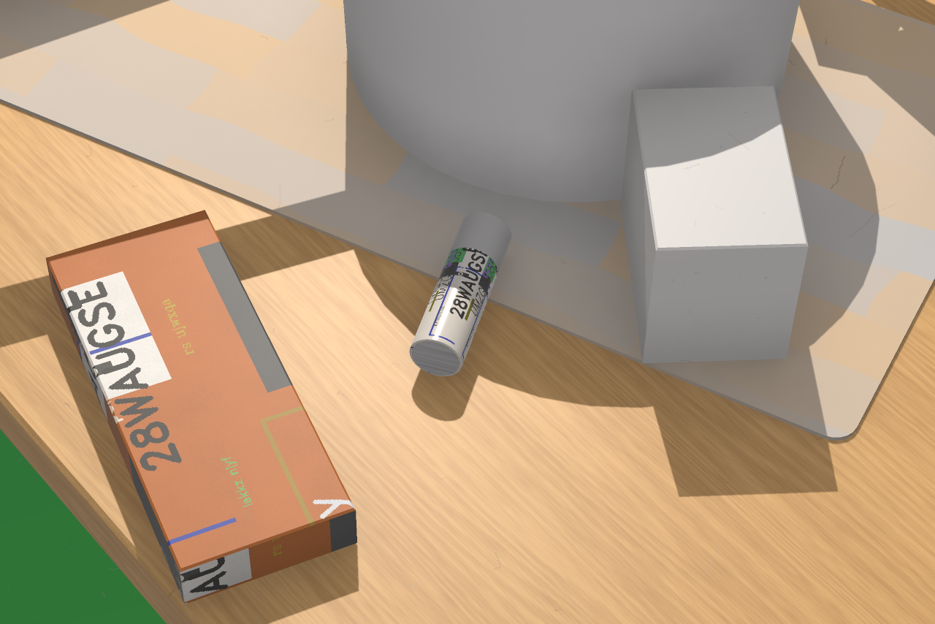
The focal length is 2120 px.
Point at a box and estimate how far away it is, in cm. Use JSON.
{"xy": [711, 224], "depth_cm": 77.9}
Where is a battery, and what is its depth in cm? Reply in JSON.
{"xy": [461, 294], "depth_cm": 81.5}
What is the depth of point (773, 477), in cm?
78.8
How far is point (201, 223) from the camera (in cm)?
83.9
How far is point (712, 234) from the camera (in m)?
0.776
